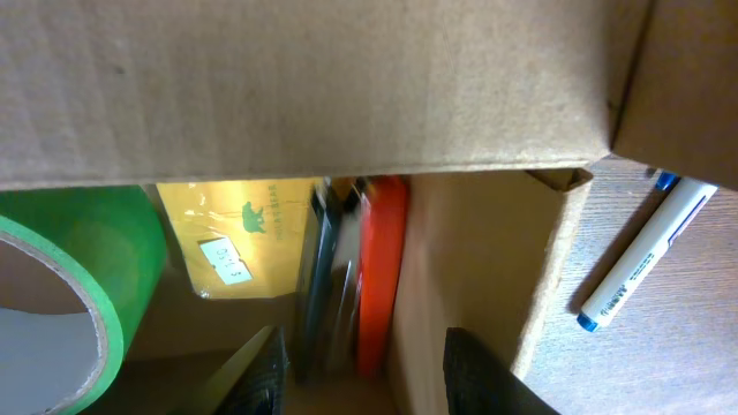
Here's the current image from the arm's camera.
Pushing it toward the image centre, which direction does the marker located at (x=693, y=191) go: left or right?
left

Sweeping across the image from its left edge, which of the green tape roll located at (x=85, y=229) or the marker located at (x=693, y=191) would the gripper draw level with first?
the green tape roll

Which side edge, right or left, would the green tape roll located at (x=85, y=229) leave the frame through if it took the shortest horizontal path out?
left

